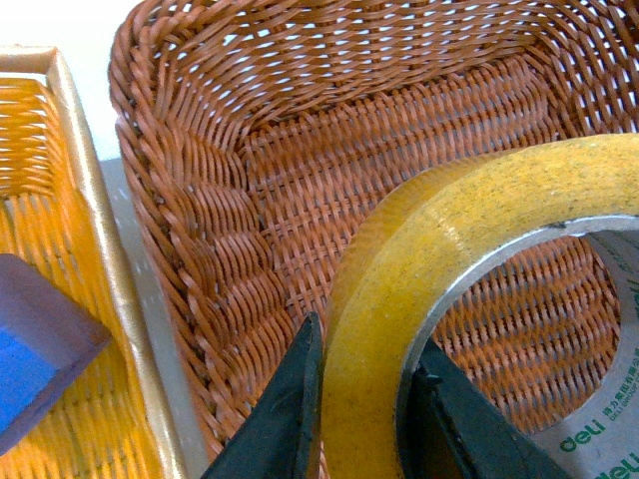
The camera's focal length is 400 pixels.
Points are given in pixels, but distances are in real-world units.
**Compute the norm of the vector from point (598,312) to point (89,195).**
0.250 m

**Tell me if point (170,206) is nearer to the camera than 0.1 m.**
No

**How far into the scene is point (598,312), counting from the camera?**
0.213 m

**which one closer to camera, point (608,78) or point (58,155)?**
Point (58,155)

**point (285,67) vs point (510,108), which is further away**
Point (510,108)

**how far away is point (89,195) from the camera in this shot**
0.142 m

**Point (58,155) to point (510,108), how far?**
0.223 m

